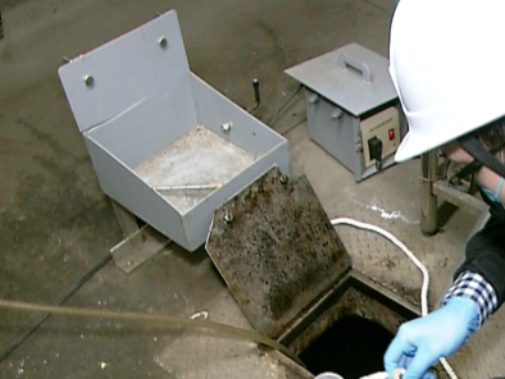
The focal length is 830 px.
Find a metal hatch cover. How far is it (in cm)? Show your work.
Position in the image: (276, 251)
Edge pixels: (267, 172), (286, 329)
Apparent size = √((286 − 267)² + (329 − 172)²) = 158 px
True size ≈ 34.7 cm
Distance from the camera = focal length × true size / apparent size = 830 × 34.7 / 158 = 182.3 cm
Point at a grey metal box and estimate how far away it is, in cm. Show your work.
Position in the image: (164, 131)
Edge pixels: (94, 50), (224, 200)
Apparent size = √((224 − 94)² + (200 − 50)²) = 198 px
True size ≈ 47.5 cm
Distance from the camera = focal length × true size / apparent size = 830 × 47.5 / 198 = 199.1 cm
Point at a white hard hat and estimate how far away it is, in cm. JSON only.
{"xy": [491, 39], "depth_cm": 102.2}
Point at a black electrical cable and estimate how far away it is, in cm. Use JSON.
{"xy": [24, 334], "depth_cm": 189.2}
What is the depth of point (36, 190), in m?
2.25
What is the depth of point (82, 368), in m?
1.82
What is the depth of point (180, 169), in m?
2.08
